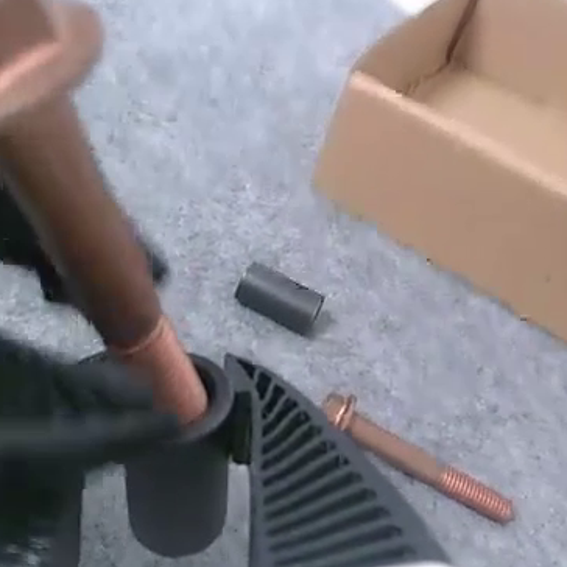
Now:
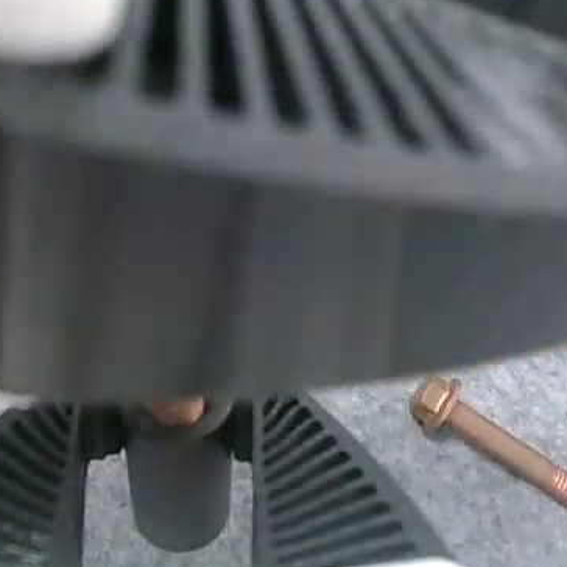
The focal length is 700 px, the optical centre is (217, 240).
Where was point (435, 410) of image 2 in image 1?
[335, 422]
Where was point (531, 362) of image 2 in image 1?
[424, 372]
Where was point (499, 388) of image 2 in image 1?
[395, 399]
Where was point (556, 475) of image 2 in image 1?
[448, 473]
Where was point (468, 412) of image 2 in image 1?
[365, 422]
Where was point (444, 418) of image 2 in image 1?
[343, 428]
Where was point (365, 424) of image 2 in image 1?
hidden
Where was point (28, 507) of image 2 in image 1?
on the gripper
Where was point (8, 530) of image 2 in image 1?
on the gripper
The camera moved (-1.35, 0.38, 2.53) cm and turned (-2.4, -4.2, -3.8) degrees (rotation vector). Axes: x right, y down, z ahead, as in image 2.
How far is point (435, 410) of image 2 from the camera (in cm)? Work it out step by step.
Same point in image 1: (335, 422)
Lens distortion: small
Corrected for the turn = (335, 422) rotated by (2.4, 4.2, 3.8) degrees = (376, 403)
Parallax in x = 376 - 435 = -59 px
Pixels from centre = 376 - 217 = 159 px
Depth = (focal length · move right - pixels from centre · move ahead) / parallax = (700 · (-1.35) - 159 · 2.53) / (-59) = (-945 - 402.27) / (-59) = -1347.27 / (-59) = 22.8 cm
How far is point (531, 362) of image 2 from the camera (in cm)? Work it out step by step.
Same point in image 1: (424, 372)
Lens distortion: small
Corrected for the turn = (424, 372) rotated by (2.4, 4.2, 3.8) degrees = (471, 360)
Parallax in x = 471 - 531 = -60 px
Pixels from centre = 471 - 217 = 254 px
Depth = (focal length · move right - pixels from centre · move ahead) / parallax = (700 · (-1.35) - 254 · 2.53) / (-60) = (-945 - 642.62) / (-60) = -1587.62 / (-60) = 26.5 cm
